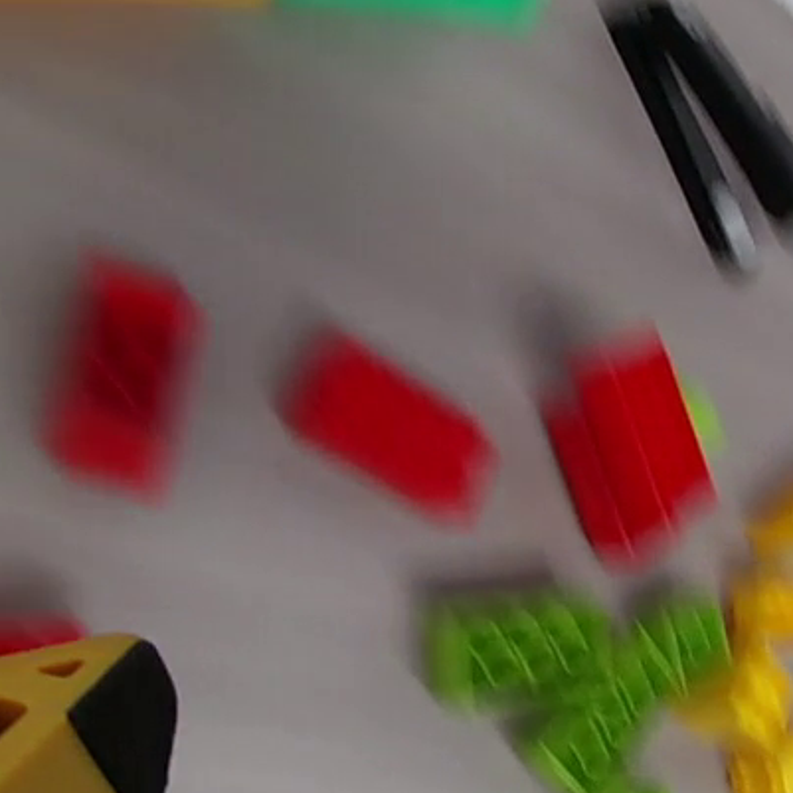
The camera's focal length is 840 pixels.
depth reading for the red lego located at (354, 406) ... 258mm
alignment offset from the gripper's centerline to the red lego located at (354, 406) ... Left: 44mm, down: 59mm
